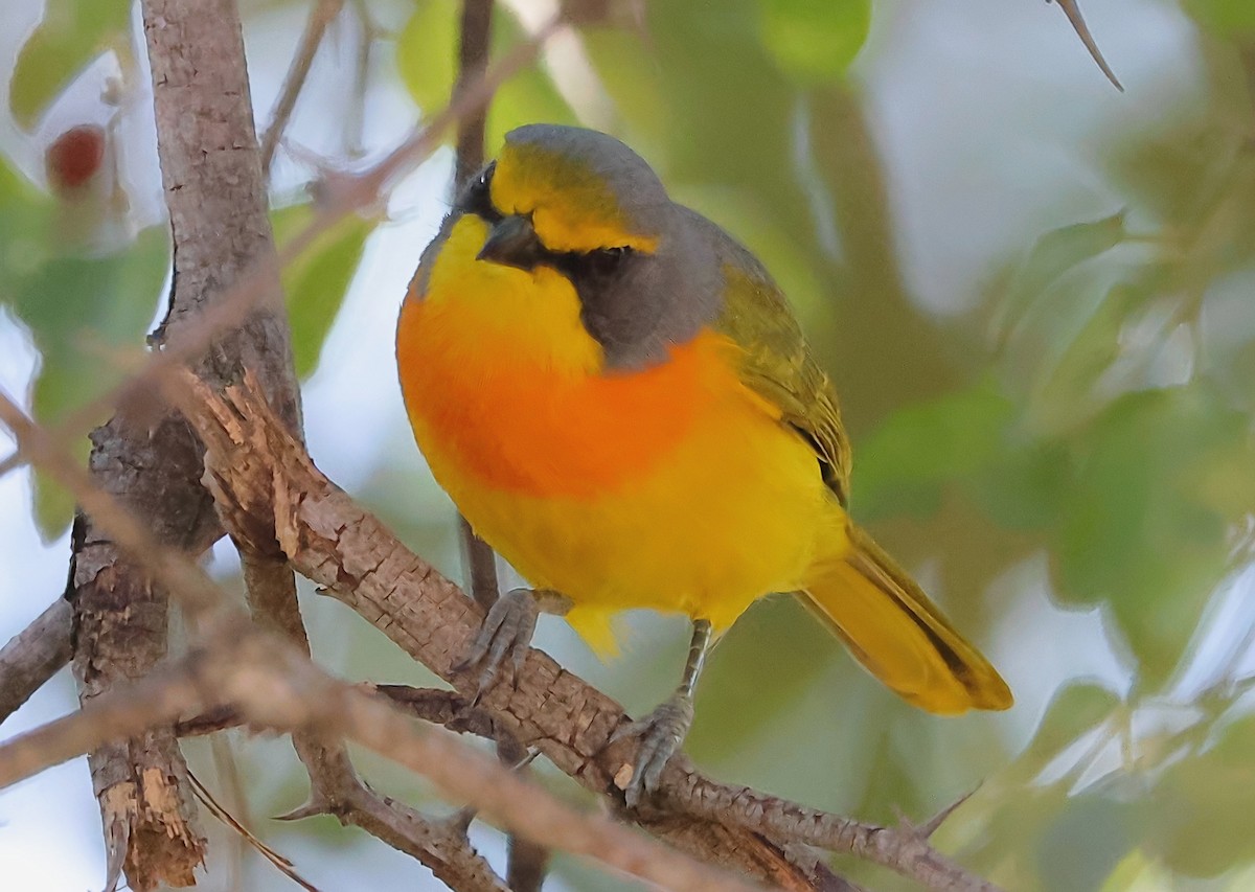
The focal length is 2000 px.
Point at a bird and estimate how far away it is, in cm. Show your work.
Position in the image: (642, 431)
Edge pixels: (457, 195), (934, 711)
Size in pixels = sqrt((934 - 457)^2 + (711 - 195)^2) = 703 px
Actual size ≈ 12.6 cm
Distance = focal length * actual size / size in pixels = 2000 * 12.6 / 703 = 35.8 cm
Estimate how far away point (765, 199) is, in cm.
46.0
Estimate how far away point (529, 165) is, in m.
0.353
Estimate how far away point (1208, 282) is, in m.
0.406
